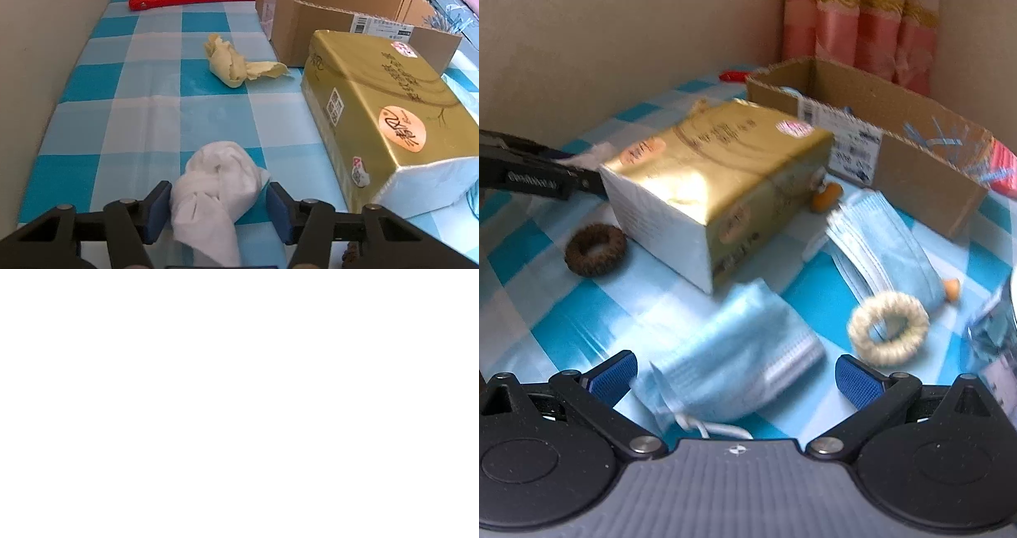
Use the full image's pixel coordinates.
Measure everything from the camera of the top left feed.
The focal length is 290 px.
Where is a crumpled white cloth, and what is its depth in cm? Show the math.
Location: (215, 192)
Endpoints: (172, 189), (245, 212)
Size in the image = √((245 - 172)² + (212 - 189)²) = 77 px
Actual size ≈ 3.7 cm
Depth = focal length · actual size / size in the image = 290 · 3.7 / 77 = 13.9 cm
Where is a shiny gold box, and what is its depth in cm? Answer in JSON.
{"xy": [384, 110], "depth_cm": 13.7}
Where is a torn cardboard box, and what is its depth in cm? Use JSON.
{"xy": [337, 10], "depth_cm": 22.3}
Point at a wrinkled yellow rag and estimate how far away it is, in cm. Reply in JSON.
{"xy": [238, 62], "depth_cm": 23.3}
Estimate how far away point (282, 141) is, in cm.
20.3
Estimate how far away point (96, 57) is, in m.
0.275
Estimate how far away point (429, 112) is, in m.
0.138
